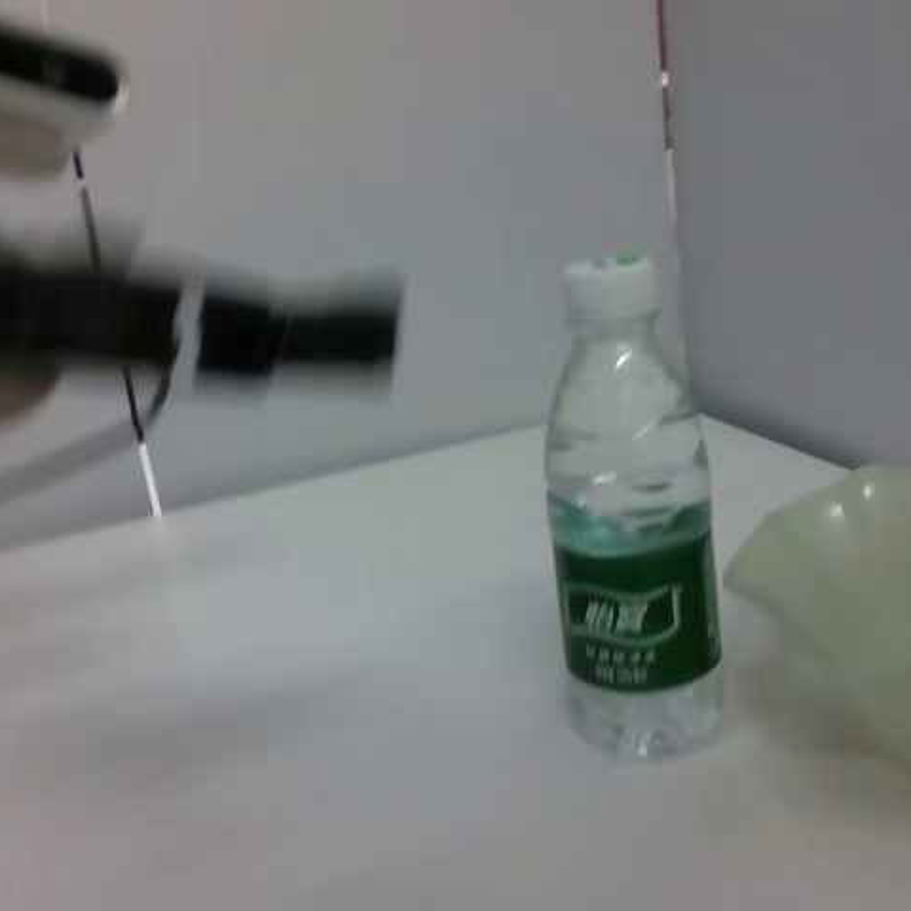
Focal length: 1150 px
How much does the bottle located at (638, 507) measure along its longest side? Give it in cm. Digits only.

18.3

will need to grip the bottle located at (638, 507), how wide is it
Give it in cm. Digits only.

5.8

